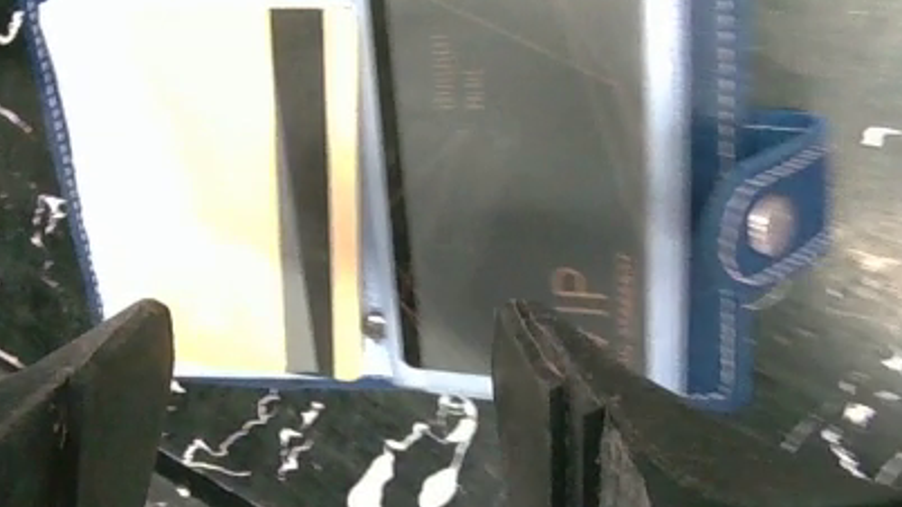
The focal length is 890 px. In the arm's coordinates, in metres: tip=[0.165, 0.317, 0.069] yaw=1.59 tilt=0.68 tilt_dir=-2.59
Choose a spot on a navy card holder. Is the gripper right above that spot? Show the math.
Navy card holder: at (339, 146)
Where the gripper would land: (411, 241)
Offset right in the picture ≈ -0.016 m
Offset up in the picture ≈ 0.019 m
Picture right, in the arm's axes = (cos(yaw), sin(yaw)) = (cos(1.59), sin(1.59)) = (-0.019, 1.000)
Picture up, in the arm's axes = (-sin(yaw), cos(yaw)) = (-1.000, -0.019)
Move = offset right · picture right + offset up · picture up = -0.016 · (-0.019, 1.000) + 0.019 · (-1.000, -0.019) = (-0.019, -0.016) m
Goal = tip + move = (0.165, 0.317) + (-0.019, -0.016) = (0.146, 0.301) m
Length of the move = √((-0.019)² + (-0.016)²) = 0.025 m
Lined up (within 0.02 m)? 0.025 ≥ 0.02, so no
